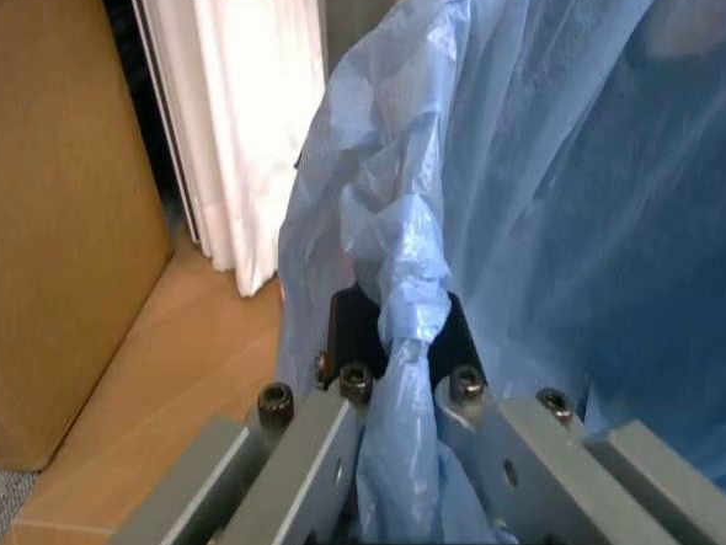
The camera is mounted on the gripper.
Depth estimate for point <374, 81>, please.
Roughly 5.2 in.

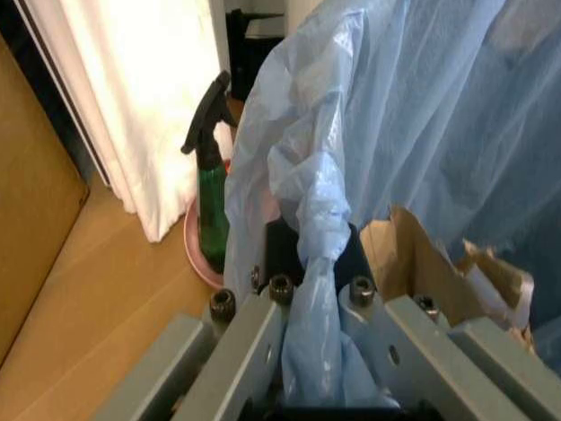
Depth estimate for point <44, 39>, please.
Roughly 15.1 in.

